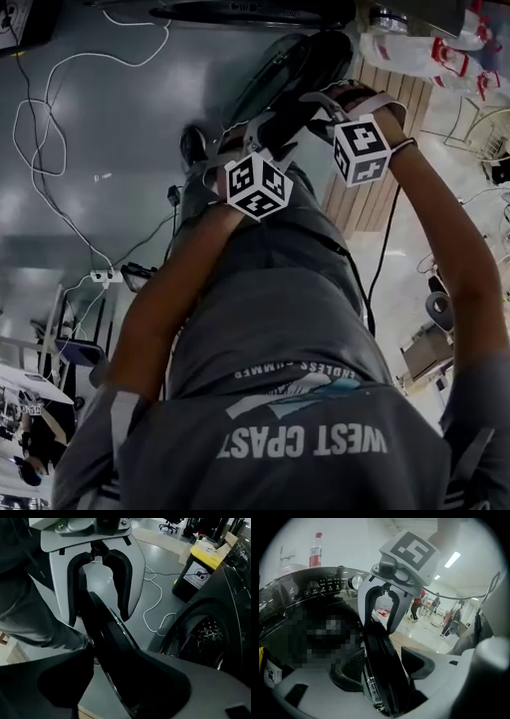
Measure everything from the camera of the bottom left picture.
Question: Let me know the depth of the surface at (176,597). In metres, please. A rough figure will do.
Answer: 1.09 metres

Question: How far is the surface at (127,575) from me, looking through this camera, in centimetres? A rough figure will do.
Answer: 11 centimetres

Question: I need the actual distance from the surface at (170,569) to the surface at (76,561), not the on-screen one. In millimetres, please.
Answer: 1617 millimetres

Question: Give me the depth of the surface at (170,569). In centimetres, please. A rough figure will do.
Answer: 133 centimetres

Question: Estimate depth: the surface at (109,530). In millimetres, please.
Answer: 78 millimetres

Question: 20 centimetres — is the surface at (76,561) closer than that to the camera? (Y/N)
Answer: Y

